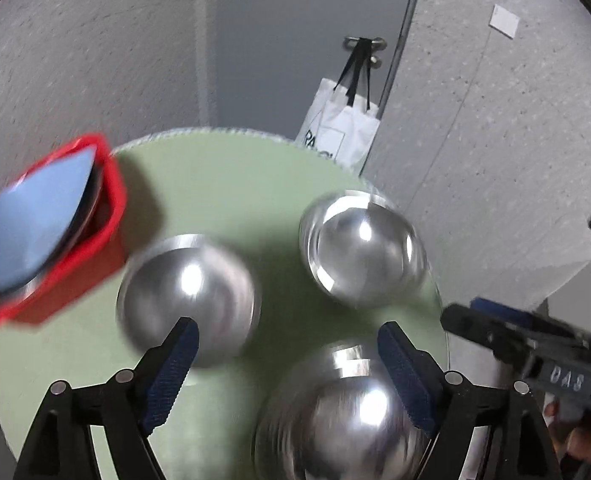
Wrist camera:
**From where the camera sits, does the small bowl seen at x=189, y=282 lie nearer than the large bowl seen at x=341, y=435?**
No

**Along the viewing direction, how far away is pixel x=414, y=108?**
68.2 cm

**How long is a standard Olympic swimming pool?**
An Olympic swimming pool is 50 metres long.

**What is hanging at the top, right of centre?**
It is a white bag with black straps, hanging from a door handle.

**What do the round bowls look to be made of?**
Shiny metal, likely stainless steel.

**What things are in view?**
Metal bowls, a red bin, a green-topped table, a hanging bag, a door and black grippers.

**Depth estimate for pixel x=120, y=360, please.**
17.7 cm

**Camera-to-pixel x=122, y=159 range?**
32.9 cm

